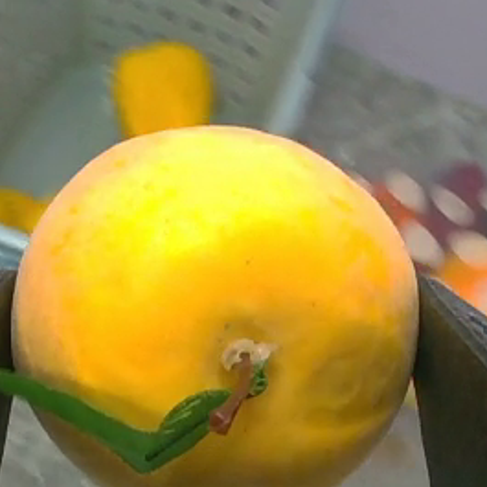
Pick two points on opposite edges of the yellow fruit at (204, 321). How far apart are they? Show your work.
True size ≈ 7.3 cm
Edges: (13, 321), (416, 321)
Size in pixels = 416 − 13 = 403 px
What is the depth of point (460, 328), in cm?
12.1
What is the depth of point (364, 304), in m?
0.125
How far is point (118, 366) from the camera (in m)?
0.114
